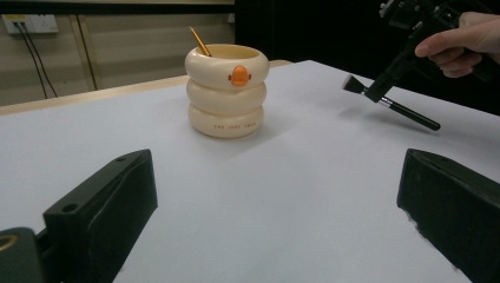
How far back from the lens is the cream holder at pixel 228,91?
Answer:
28.9 cm
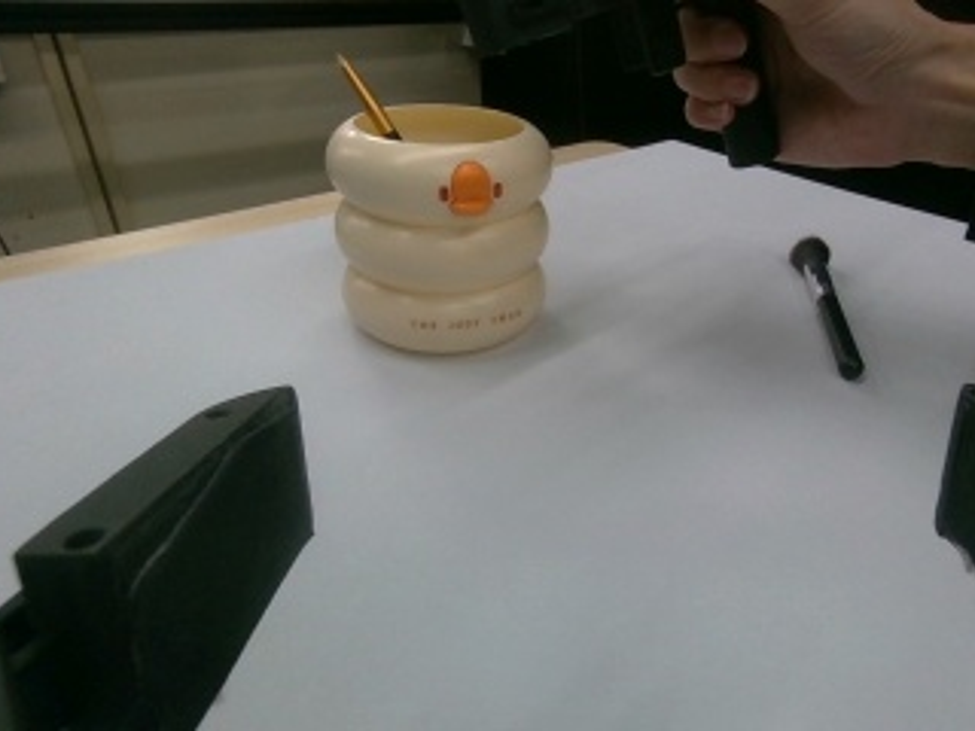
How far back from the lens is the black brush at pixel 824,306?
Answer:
36.8 cm
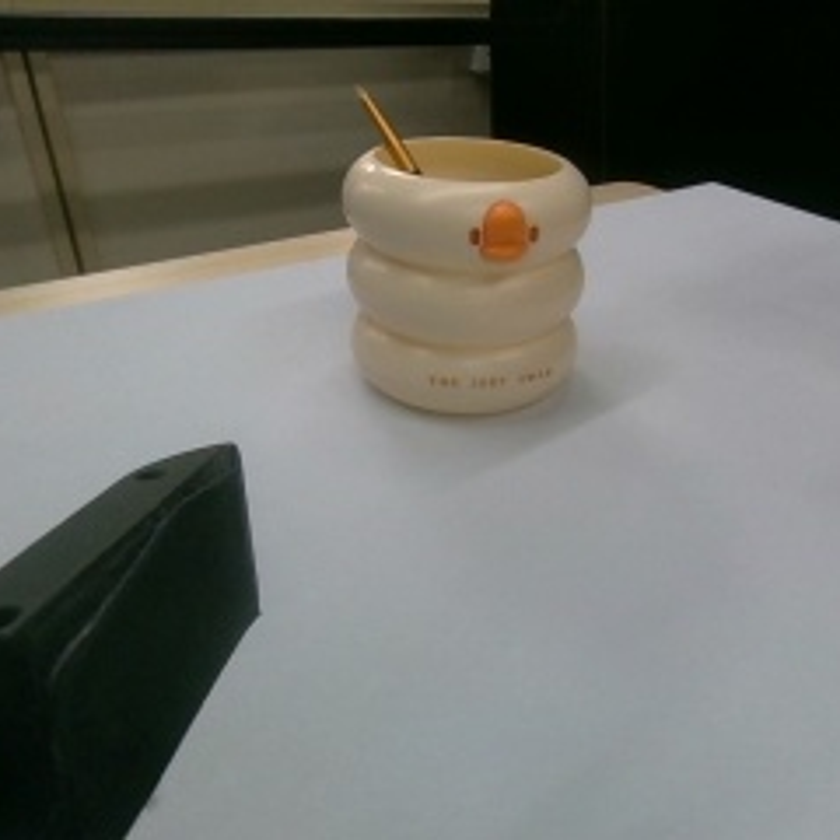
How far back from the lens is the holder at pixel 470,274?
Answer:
28.9 cm
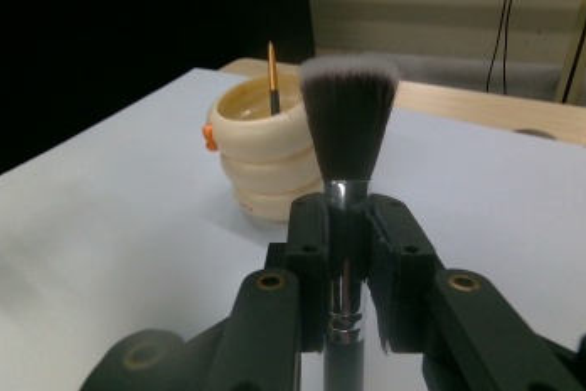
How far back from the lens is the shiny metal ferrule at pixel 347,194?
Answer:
8.9 cm
